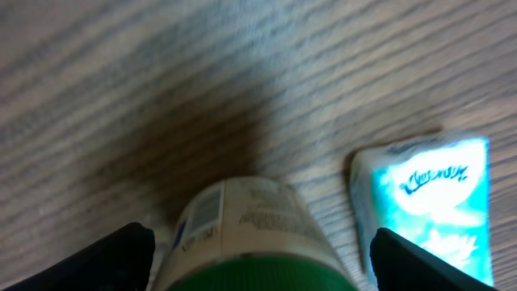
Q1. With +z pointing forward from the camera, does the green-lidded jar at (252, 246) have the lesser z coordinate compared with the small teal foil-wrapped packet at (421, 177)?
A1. yes

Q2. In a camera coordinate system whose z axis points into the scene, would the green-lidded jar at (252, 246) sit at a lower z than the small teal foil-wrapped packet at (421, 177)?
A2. yes

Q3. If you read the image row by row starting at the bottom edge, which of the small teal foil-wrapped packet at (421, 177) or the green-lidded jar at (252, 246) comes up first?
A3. the green-lidded jar

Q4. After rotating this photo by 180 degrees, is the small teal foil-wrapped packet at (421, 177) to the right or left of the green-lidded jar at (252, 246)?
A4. left

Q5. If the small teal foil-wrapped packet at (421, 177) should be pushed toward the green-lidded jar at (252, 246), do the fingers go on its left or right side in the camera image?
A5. right

